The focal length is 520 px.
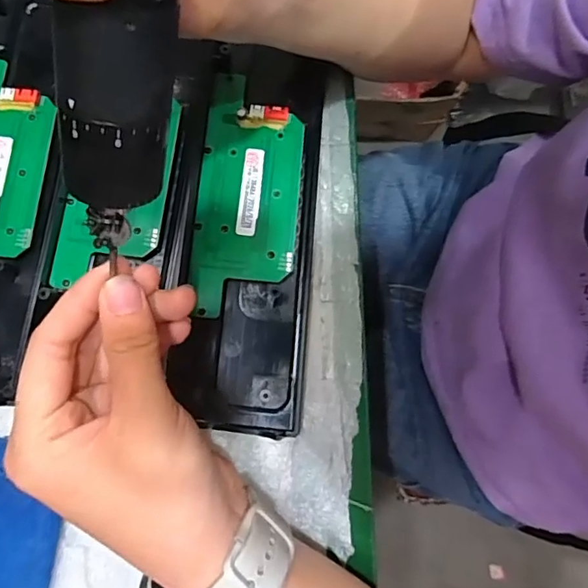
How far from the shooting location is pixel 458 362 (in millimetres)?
393

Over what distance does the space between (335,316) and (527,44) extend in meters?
0.182

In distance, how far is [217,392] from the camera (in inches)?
10.65

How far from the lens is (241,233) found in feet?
0.899

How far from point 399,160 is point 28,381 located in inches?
14.88

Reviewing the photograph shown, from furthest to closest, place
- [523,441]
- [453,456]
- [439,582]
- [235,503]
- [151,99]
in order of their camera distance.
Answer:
[439,582] > [453,456] > [523,441] > [235,503] > [151,99]

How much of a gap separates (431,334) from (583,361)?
5.23 inches

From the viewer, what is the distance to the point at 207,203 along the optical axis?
275mm

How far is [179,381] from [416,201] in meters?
0.271

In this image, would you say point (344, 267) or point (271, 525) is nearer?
point (271, 525)

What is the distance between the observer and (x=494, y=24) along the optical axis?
11.23 inches

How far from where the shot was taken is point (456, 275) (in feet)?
1.354

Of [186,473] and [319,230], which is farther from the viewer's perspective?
[319,230]

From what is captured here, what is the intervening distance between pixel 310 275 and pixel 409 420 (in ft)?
0.700

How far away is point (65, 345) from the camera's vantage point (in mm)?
195

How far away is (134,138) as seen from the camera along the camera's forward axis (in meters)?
0.147

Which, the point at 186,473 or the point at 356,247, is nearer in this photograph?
the point at 186,473

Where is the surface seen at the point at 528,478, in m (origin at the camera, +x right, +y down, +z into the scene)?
(0.168, 0.131, 0.404)

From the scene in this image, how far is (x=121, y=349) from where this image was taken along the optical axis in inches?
7.63

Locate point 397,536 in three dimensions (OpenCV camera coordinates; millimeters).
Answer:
(187, 447, 1032)

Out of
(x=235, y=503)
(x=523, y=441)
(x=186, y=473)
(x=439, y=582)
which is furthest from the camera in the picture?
(x=439, y=582)

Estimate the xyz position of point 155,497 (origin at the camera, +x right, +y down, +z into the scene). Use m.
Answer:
(-0.048, 0.069, 0.183)

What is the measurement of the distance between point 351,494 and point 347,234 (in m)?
0.136
